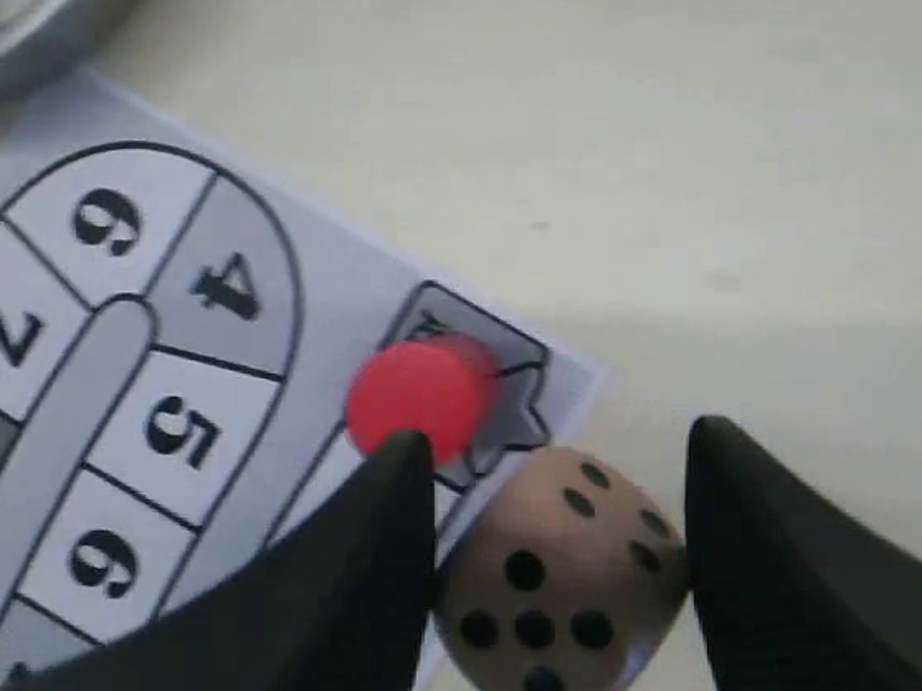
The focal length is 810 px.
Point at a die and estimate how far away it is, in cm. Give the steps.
Location: (564, 587)
Opposite edges: (474, 524), (650, 659)
Apparent size = sqrt((650 - 474)**2 + (659 - 524)**2) = 222 px
True size ~ 3.0 cm
Depth = focal length * true size / apparent size = 810 * 3.0 / 222 = 10.9 cm
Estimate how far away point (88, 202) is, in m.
0.266
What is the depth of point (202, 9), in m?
0.264
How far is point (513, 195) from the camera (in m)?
0.257
